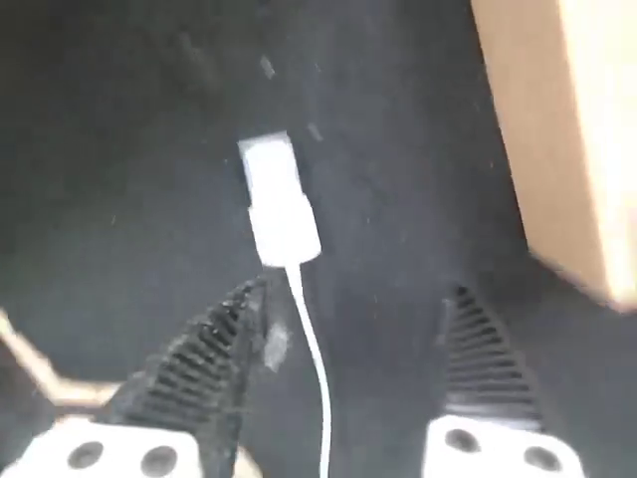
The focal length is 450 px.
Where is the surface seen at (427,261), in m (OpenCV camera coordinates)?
(0.049, 0.011, 0.192)

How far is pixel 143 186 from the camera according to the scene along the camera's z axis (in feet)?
0.574

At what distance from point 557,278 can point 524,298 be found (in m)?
0.017

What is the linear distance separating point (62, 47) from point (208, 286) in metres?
0.103

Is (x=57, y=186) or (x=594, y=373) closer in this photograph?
(x=57, y=186)

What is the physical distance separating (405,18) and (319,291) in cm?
11.1

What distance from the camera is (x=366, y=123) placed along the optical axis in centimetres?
17.4

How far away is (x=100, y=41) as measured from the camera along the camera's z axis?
0.525ft

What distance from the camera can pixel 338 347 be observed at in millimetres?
201

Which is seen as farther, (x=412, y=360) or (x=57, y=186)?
(x=412, y=360)

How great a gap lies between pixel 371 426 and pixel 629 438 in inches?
5.26

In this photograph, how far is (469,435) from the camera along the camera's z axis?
2.99 inches

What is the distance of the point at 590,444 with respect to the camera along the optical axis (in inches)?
8.89

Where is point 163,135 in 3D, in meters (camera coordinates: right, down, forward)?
(-0.056, -0.037, 0.170)

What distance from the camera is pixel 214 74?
165mm

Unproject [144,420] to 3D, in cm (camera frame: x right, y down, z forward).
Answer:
(-3.1, 3.5, 8.4)

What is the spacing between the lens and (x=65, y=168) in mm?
171

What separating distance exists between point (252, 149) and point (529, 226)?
115 millimetres

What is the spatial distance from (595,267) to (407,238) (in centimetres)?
7.0

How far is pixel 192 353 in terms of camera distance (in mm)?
100

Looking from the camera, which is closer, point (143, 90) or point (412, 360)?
point (143, 90)
